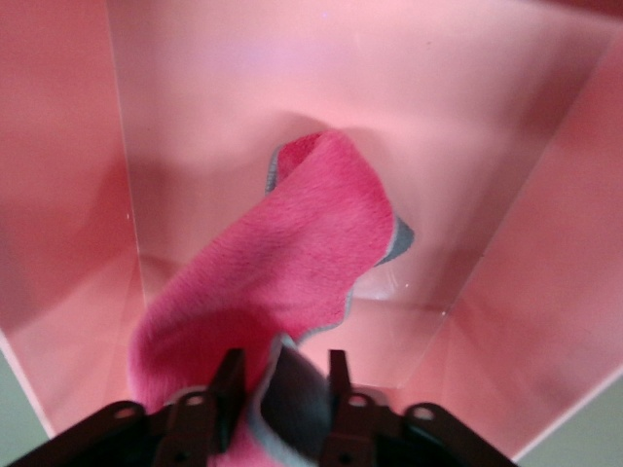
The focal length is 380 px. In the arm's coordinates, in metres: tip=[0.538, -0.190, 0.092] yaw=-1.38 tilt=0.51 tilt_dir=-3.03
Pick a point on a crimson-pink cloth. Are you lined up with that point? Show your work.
Crimson-pink cloth: at (277, 274)
Where the gripper would land: (292, 342)
Error right in the image ≈ -0.005 m
Error up in the image ≈ 0.031 m
Image right, in the arm's axes = (cos(yaw), sin(yaw)) = (cos(-1.38), sin(-1.38)) = (0.190, -0.982)
Image up, in the arm's axes = (-sin(yaw), cos(yaw)) = (0.982, 0.190)
Move = error right * image right + error up * image up = -0.005 * (0.190, -0.982) + 0.031 * (0.982, 0.190) = (0.029, 0.011) m
New position = tip + move = (0.538, -0.190) + (0.029, 0.011) = (0.567, -0.179) m
Length of the move = sqrt(0.029^2 + 0.011^2) = 0.031 m
Lined up (within 0.02 m)? 0.031 >= 0.02, so no
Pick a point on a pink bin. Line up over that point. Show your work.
Pink bin: at (148, 111)
Where the gripper would land: (292, 342)
Error right in the image ≈ -0.074 m
Error up in the image ≈ 0.085 m
Image right, in the arm's axes = (cos(yaw), sin(yaw)) = (cos(-1.38), sin(-1.38)) = (0.190, -0.982)
Image up, in the arm's axes = (-sin(yaw), cos(yaw)) = (0.982, 0.190)
Move = error right * image right + error up * image up = -0.074 * (0.190, -0.982) + 0.085 * (0.982, 0.190) = (0.069, 0.089) m
New position = tip + move = (0.538, -0.190) + (0.069, 0.089) = (0.607, -0.101) m
Length of the move = sqrt(0.069^2 + 0.089^2) = 0.113 m
Lined up to begin with (within 0.02 m)? 0.113 >= 0.02, so no
